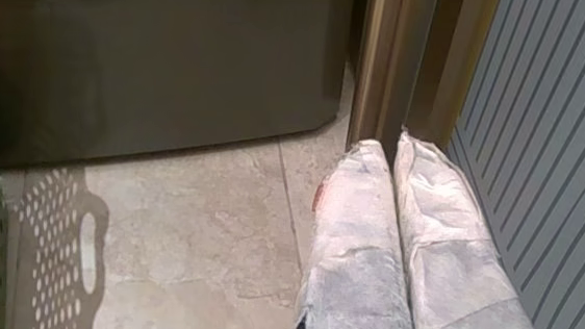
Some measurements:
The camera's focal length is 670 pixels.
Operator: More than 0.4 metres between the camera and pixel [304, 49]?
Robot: yep
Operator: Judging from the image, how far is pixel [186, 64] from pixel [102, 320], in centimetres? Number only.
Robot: 31.2
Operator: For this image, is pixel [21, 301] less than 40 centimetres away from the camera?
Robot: nope
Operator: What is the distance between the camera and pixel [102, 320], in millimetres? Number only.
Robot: 790
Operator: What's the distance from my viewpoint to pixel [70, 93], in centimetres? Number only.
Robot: 80.7
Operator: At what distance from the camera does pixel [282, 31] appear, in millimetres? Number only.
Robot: 787
